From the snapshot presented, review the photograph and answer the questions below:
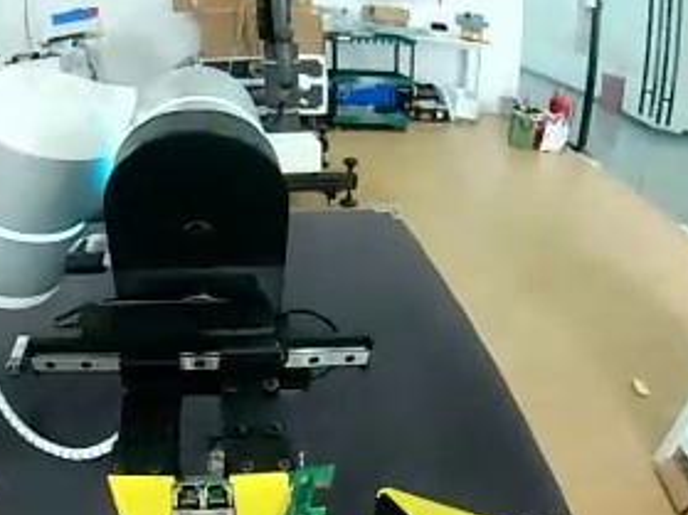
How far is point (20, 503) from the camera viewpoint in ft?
1.004

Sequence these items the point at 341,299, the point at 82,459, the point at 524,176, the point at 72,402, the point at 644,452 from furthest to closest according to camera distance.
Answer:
1. the point at 524,176
2. the point at 644,452
3. the point at 341,299
4. the point at 72,402
5. the point at 82,459

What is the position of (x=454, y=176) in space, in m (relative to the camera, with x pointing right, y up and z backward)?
(0.676, 0.486, -3.058)

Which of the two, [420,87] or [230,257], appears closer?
[230,257]

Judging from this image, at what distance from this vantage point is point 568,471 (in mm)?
1267

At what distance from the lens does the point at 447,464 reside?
394mm

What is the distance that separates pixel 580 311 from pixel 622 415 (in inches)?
21.65

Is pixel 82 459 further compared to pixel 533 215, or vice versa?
pixel 533 215

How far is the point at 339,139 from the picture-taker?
3563 mm

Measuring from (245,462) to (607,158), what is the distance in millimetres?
4292

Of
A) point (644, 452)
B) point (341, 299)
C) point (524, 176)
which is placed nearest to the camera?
point (341, 299)

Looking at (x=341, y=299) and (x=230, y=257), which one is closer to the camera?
(x=230, y=257)

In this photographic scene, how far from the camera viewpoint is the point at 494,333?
5.832 ft

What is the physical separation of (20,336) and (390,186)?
8.266 feet

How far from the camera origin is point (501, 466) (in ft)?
1.292

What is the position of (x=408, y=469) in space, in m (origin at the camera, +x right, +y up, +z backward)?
(0.057, -0.163, -0.387)

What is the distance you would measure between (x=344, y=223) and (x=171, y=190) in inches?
22.53

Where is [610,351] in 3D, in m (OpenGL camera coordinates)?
(1.009, -0.303, -1.736)

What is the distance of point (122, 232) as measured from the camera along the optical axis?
182 mm

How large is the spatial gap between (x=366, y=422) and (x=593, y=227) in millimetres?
2612

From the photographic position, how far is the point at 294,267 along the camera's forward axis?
25.05 inches

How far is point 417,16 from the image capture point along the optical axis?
154.97 inches

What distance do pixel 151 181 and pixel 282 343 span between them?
0.078 m
